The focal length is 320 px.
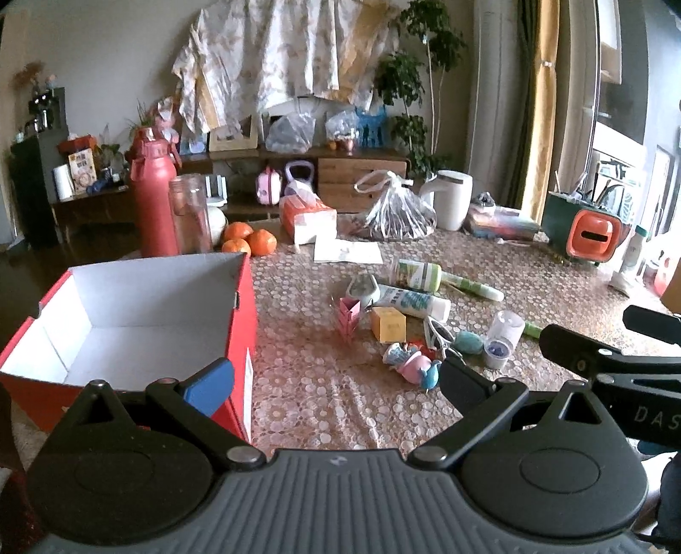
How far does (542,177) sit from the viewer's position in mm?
1418

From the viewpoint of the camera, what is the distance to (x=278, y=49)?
147.6 cm

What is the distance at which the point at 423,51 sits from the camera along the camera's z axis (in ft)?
4.73

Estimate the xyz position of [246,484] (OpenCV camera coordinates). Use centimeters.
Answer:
(-1.7, 3.7, 5.0)

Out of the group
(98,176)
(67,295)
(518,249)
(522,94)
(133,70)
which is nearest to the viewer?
(67,295)

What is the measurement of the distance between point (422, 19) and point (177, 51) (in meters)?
1.51

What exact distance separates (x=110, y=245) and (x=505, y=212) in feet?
7.11

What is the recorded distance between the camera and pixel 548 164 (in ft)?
4.51

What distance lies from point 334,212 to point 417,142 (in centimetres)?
140.3

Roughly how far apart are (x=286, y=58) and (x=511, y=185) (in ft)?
4.91

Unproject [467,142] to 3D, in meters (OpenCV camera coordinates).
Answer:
(0.793, -0.866, 1.699)

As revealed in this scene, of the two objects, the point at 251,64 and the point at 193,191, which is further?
the point at 251,64

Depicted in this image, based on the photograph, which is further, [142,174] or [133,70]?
[133,70]

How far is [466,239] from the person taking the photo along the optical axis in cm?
70.5

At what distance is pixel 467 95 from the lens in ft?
5.20

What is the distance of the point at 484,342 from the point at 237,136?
1.94 m

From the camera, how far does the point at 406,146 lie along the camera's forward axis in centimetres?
177.7

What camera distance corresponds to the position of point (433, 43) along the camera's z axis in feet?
4.54

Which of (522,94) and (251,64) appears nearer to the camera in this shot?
(522,94)

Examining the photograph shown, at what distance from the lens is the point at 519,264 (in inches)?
23.96

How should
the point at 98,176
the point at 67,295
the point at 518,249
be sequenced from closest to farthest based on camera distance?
the point at 67,295 → the point at 518,249 → the point at 98,176

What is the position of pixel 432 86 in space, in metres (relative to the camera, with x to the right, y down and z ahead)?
(0.558, -1.161, 1.558)

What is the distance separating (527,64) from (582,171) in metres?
0.66
